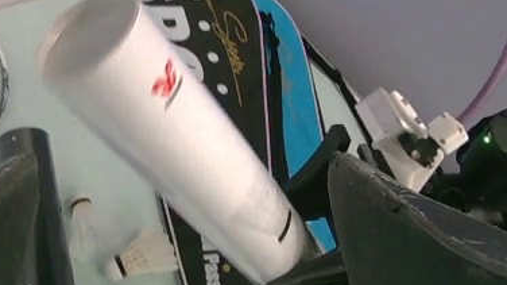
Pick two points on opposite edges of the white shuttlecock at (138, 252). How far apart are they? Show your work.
Physical size ≈ 7.3 cm
Edge pixels: (114, 257), (171, 247)
Size in pixels = √((171 - 114)² + (257 - 247)²) = 58 px
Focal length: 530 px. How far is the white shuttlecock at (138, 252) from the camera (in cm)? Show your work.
Distance from the camera = focal length · physical size / size in pixels = 530 · 7.3 / 58 = 66.7 cm
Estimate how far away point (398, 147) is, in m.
0.35
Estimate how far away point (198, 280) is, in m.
0.63
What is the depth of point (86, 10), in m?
0.28
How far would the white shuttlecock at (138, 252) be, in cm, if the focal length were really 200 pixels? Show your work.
Distance from the camera = focal length · physical size / size in pixels = 200 · 7.3 / 58 = 25.2 cm
